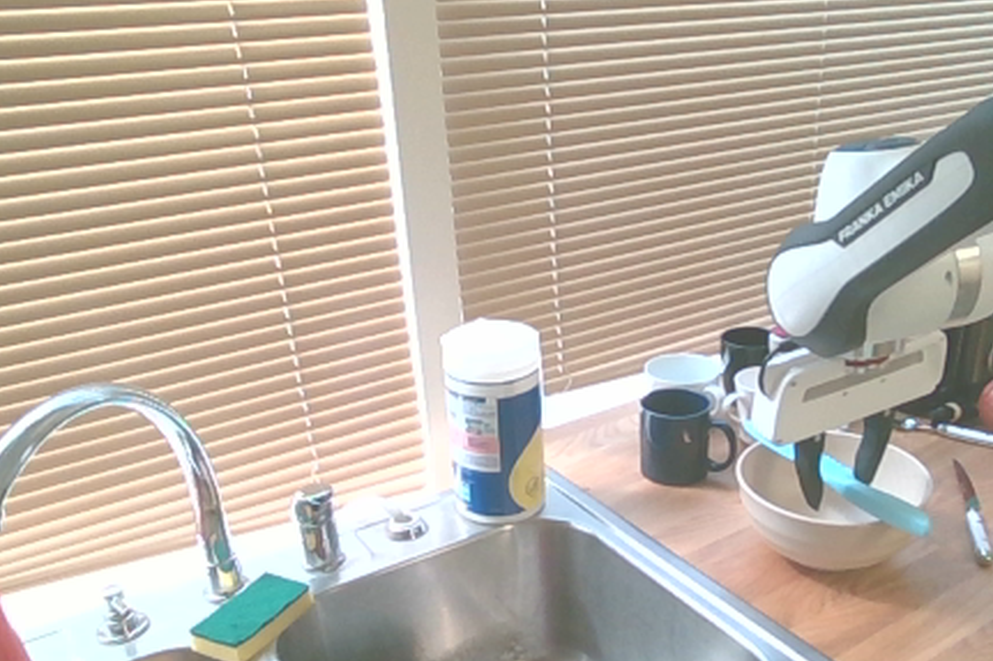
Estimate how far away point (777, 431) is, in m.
0.795
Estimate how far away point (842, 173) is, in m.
0.714
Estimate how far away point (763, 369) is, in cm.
77.8
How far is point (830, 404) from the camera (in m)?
0.809
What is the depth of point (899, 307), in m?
0.637
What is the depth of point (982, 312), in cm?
66.7
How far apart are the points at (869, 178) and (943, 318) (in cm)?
12.6
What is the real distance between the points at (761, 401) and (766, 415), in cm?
1.3
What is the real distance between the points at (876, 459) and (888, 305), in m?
0.294
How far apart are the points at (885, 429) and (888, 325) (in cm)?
25.4
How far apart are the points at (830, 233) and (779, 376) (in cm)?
19.1
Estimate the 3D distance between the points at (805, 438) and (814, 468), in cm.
4.0
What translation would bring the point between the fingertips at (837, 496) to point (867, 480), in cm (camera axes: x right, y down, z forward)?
3.1, -1.5, 0.5
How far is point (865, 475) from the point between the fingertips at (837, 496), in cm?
3.6
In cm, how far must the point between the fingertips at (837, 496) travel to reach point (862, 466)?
4.0
